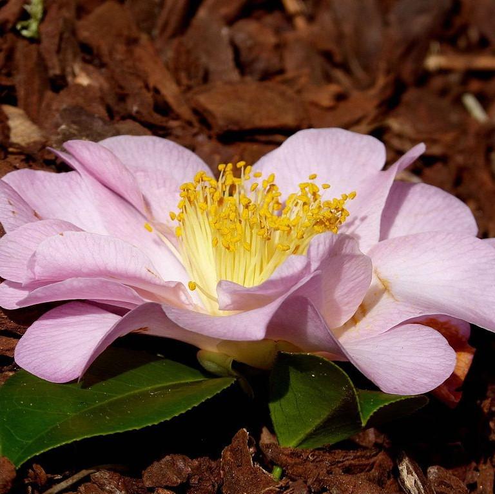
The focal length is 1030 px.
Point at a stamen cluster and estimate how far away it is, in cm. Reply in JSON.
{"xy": [247, 225], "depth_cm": 21.2}
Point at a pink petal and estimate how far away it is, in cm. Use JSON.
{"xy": [87, 337], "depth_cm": 19.3}
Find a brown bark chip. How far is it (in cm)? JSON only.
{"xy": [244, 109], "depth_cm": 28.2}
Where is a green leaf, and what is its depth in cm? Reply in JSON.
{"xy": [326, 402], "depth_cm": 18.8}
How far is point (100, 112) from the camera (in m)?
0.260
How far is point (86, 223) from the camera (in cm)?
21.8
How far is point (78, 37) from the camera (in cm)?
28.3
